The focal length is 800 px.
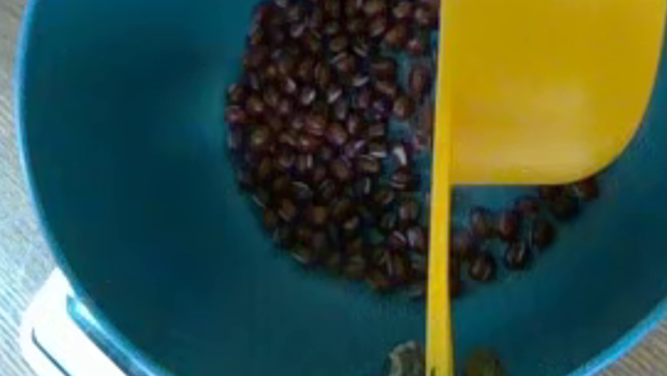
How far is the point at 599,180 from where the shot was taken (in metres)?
0.207

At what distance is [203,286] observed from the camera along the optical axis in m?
0.205

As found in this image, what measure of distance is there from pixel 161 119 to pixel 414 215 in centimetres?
7.4

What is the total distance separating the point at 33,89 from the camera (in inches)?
7.66

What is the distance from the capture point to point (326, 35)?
23.6 centimetres

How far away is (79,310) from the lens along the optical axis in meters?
0.277

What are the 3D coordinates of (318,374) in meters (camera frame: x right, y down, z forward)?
(-0.002, 0.041, 0.186)

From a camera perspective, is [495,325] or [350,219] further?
[350,219]

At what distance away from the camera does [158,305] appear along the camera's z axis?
0.189 metres

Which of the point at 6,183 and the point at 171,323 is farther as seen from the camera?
the point at 6,183

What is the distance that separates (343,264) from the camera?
0.727 ft

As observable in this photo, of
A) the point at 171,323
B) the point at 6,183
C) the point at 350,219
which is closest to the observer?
the point at 171,323

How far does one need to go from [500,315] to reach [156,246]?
0.086 m

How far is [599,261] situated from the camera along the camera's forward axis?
0.192 metres

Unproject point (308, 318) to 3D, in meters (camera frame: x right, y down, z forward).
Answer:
(-0.005, 0.033, 0.213)

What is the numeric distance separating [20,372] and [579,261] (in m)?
0.200

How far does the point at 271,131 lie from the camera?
23.4 cm

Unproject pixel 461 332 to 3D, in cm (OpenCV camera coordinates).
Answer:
(3.3, 3.7, 20.7)

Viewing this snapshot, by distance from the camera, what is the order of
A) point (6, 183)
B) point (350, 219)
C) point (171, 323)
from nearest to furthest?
point (171, 323)
point (350, 219)
point (6, 183)

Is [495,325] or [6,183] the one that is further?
[6,183]

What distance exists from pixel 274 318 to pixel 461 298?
0.048 m

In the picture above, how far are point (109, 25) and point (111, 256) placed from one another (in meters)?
0.061
